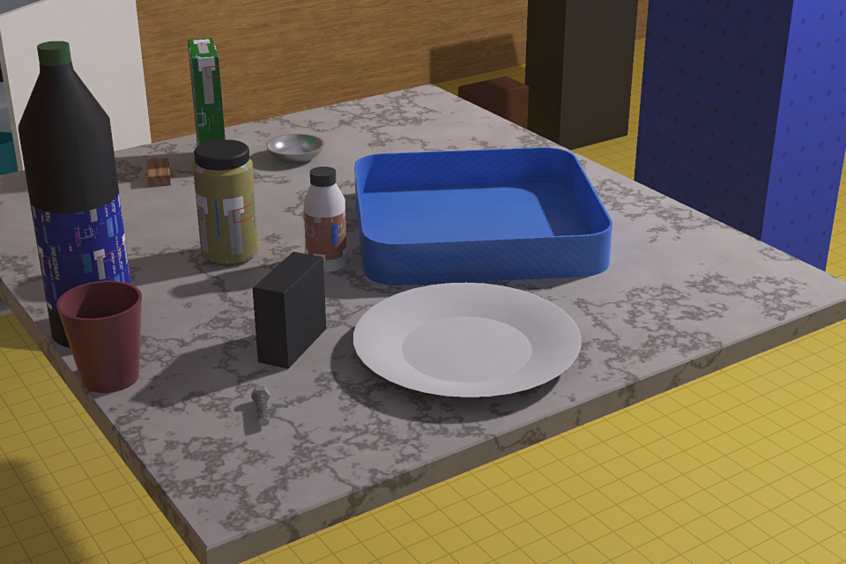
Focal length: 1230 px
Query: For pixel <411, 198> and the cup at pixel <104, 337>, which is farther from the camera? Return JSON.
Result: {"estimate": "pixel <411, 198>"}
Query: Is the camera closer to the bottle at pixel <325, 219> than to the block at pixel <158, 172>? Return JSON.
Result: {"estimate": true}
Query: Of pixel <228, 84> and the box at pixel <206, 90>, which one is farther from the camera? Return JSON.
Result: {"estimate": "pixel <228, 84>"}
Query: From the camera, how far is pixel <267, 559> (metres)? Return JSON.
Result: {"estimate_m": 2.14}
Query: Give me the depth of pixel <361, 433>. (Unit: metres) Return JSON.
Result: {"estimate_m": 1.14}
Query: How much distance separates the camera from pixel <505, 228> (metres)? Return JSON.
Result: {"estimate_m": 1.53}
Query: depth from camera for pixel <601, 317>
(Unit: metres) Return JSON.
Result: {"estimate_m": 1.34}
